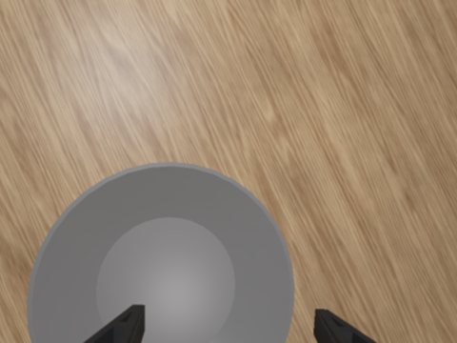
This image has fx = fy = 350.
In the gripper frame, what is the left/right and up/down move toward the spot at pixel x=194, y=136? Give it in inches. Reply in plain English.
I'd say 0.7 in left and 2.4 in up.
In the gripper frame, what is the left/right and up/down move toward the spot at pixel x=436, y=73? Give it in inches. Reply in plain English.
I'd say 7.9 in right and 4.5 in up.
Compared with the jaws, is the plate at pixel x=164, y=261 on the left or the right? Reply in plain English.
That's left.
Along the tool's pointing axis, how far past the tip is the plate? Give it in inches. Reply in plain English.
4.5 in from the fingertips.
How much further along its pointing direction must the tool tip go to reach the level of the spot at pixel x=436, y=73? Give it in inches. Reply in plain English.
About 8.2 in, forward only.
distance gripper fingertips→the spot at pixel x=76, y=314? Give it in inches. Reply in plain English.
5.5 in.
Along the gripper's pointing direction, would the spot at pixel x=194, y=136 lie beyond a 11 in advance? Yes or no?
no
